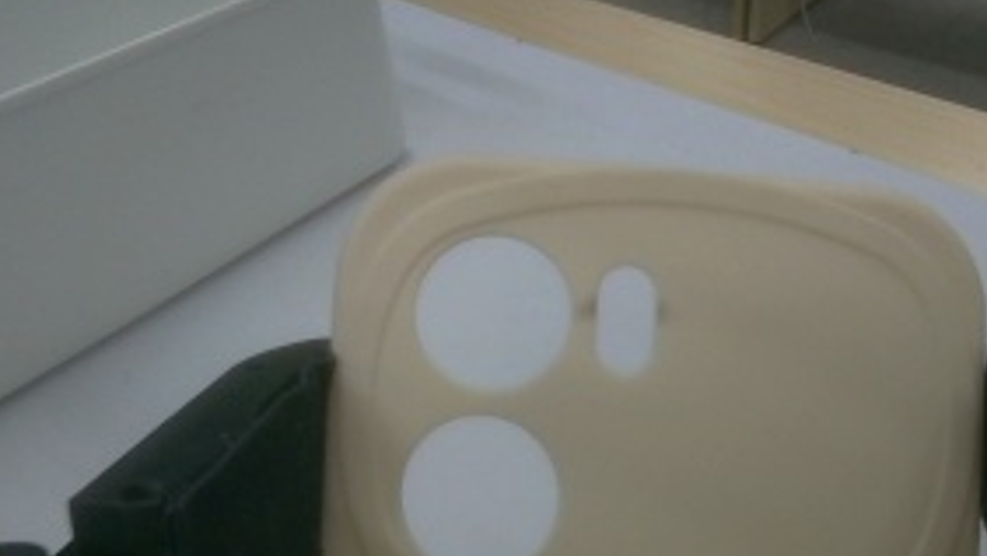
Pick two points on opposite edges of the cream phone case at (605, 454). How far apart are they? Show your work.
True size ~ 7.0 cm
Endpoints: (332, 446), (976, 467)
Apparent size = sqrt((976 - 332)**2 + (467 - 446)**2) = 644 px
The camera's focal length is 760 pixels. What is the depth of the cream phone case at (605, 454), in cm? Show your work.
Distance from the camera = focal length * true size / apparent size = 760 * 7.0 / 644 = 8.3 cm
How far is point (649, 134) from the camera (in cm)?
34.8
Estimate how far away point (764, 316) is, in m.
0.080
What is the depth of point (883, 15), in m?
1.802
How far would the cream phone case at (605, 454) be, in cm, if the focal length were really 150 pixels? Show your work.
Distance from the camera = focal length * true size / apparent size = 150 * 7.0 / 644 = 1.6 cm
